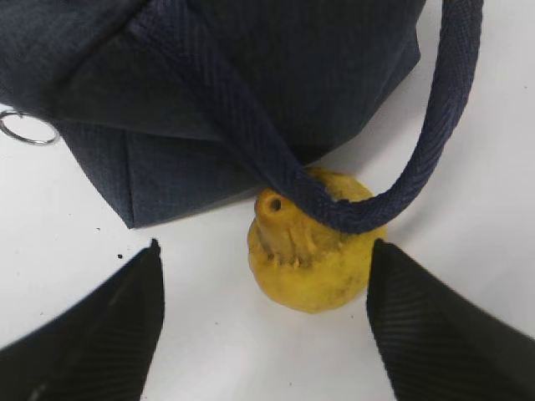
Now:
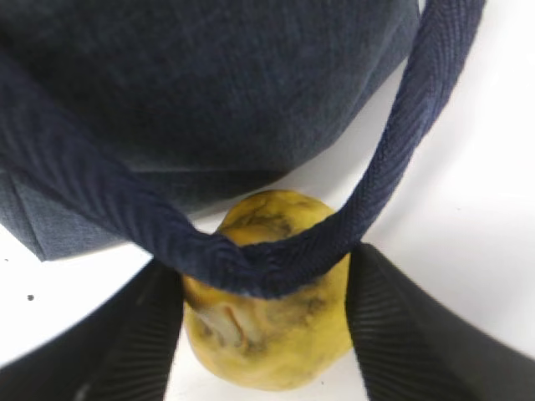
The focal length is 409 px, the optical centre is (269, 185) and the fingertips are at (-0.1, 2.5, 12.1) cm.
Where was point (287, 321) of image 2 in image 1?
[325, 243]
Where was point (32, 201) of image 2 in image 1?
[138, 173]
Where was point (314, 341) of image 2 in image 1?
[345, 264]
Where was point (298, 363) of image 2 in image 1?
[333, 282]
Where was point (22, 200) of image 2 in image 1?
[131, 173]
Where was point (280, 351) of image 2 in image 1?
[321, 269]
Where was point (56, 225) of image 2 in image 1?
[151, 194]
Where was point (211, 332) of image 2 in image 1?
[272, 255]
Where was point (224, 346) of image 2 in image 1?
[282, 265]
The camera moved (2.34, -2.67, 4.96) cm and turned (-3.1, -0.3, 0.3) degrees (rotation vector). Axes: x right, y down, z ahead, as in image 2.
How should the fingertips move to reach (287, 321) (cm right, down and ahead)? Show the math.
In image 1: (325, 243)
Lens distortion: small
With the camera's turn undone = (325, 243) rotated by (3.1, 0.3, -0.3) degrees = (327, 220)
Disparity in y = 220 − 321 = -101 px
Pixels from centre = 220 − 185 = 35 px
Depth = (focal length × move down − pixels from centre × move ahead) / disparity = (409 × (-2.67) − 35 × 4.96) / (-101) = (-1092.03 − 173.6) / (-101) = -1265.63 / (-101) = 12.5 cm
Right of the camera = (x − centre x) × depth / focal length = (287 − 269) × 12.5 / 409 = 0.6 cm
Down from the camera = (y − centre y) × depth / focal length = (321 − 185) × 12.5 / 409 = 4.2 cm
From the fingertips = (right, down, depth) − fingertips = (0.6, 4.2, 12.5) − (-0.1, 2.5, 12.1) = (0.7, 1.7, 0.4) cm
If I closed now, would that point be between the fingertips? maybe
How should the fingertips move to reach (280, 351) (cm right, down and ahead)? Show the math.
In image 1: (321, 269)
Lens distortion: small
With the camera's turn undone = (321, 269) rotated by (3.1, 0.3, -0.3) degrees = (323, 246)
Disparity in y = 246 − 351 = -105 px
Pixels from centre = 246 − 185 = 61 px
Depth = (focal length × move down − pixels from centre × move ahead) / disparity = (409 × (-2.67) − 61 × 4.96) / (-105) = (-1092.03 − 302.56) / (-105) = -1394.59 / (-105) = 13.3 cm
Right of the camera = (x − centre x) × depth / focal length = (280 − 269) × 13.3 / 409 = 0.4 cm
Down from the camera = (y − centre y) × depth / focal length = (351 − 185) × 13.3 / 409 = 5.4 cm
From the fingertips = (right, down, depth) − fingertips = (0.4, 5.4, 13.3) − (-0.1, 2.5, 12.1) = (0.5, 2.9, 1.2) cm
If I closed now, would that point be between the fingertips? no
